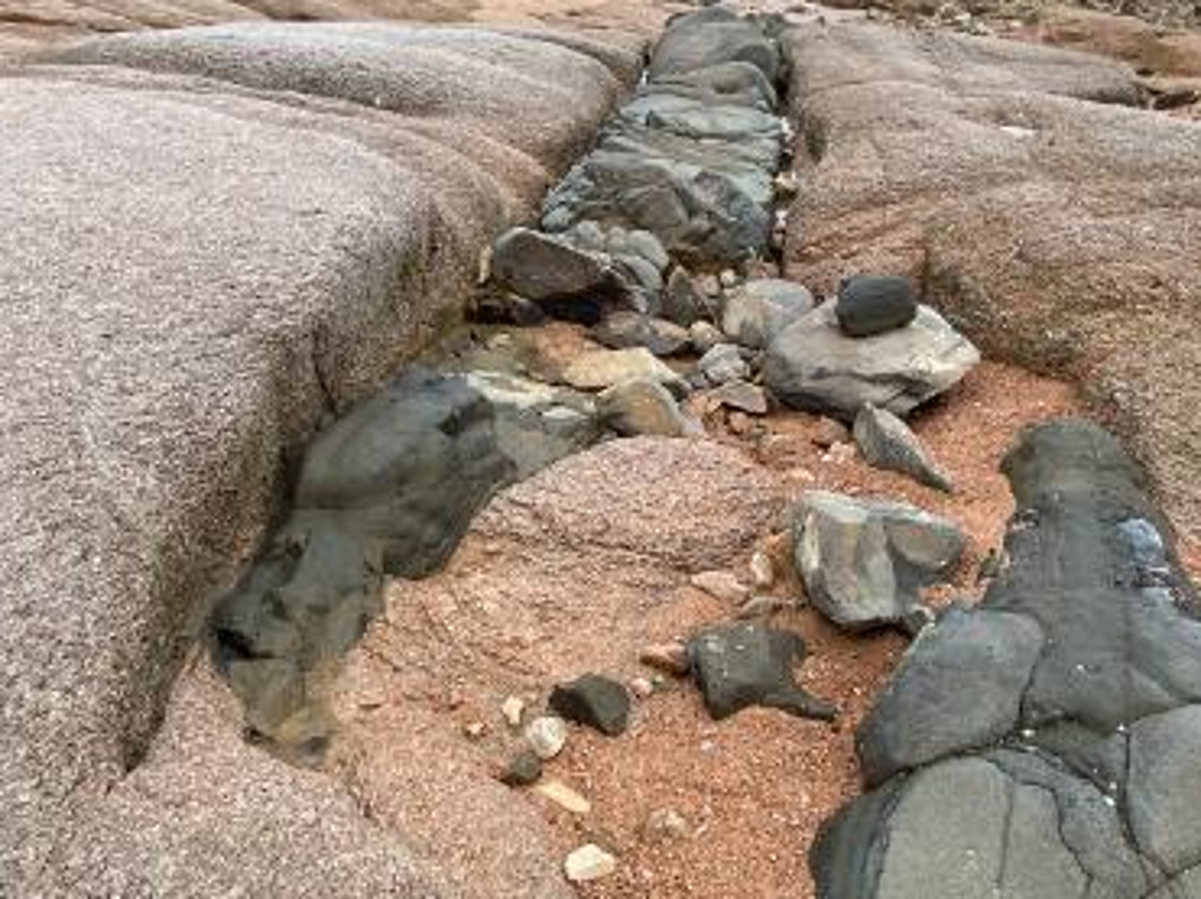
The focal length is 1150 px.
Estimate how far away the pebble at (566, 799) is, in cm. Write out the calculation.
Edge pixels: (539, 781), (589, 813)
Actual span ≈ 18.6 cm
Apparent span = √((589 − 539)² + (813 − 781)²) = 59 px
Depth = focal length × actual span ÷ apparent span = 1150 × 18.6 ÷ 59 = 362.5 cm
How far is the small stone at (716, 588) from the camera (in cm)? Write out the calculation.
Edge pixels: (692, 574), (748, 598)
Actual span ≈ 24.5 cm
Apparent span = √((748 − 692)² + (598 − 574)²) = 61 px
Depth = focal length × actual span ÷ apparent span = 1150 × 24.5 ÷ 61 = 461.9 cm
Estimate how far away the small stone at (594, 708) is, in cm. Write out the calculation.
Edge pixels: (553, 687), (630, 716)
Actual span ≈ 28.3 cm
Apparent span = √((630 − 553)² + (716 − 687)²) = 82 px
Depth = focal length × actual span ÷ apparent span = 1150 × 28.3 ÷ 82 = 396.9 cm
